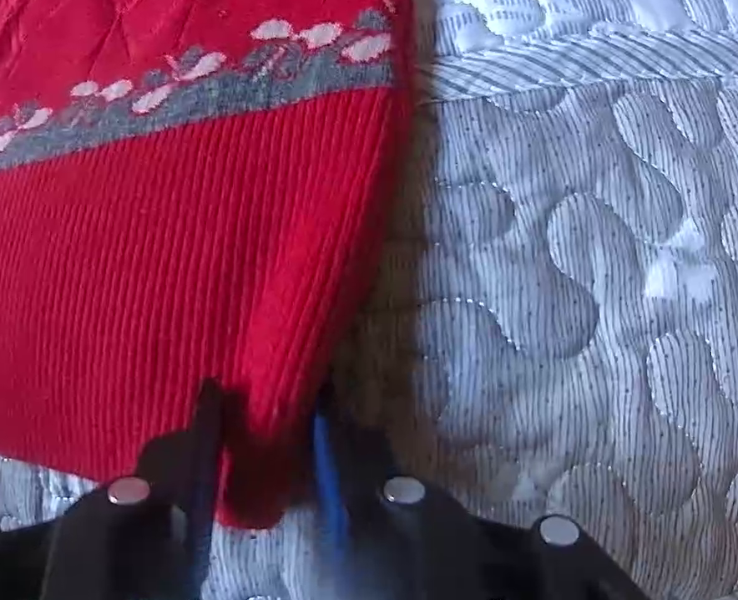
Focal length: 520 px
Input: Okay, the spot at [131, 180] versus the spot at [236, 399]: which one's closer to the camera?
Output: The spot at [236, 399]
Input: Okay, the spot at [346, 470] versus the spot at [150, 173]: which one's closer to the camera?
Output: The spot at [346, 470]
Input: Is the camera more than 0.1 m away from the spot at [399, 189]? Return a boolean.
Output: True
Input: What distance separates the spot at [315, 291] from the camera?
Output: Approx. 0.119 m
Input: Say the depth of the spot at [378, 163].
Output: Approx. 0.125 m
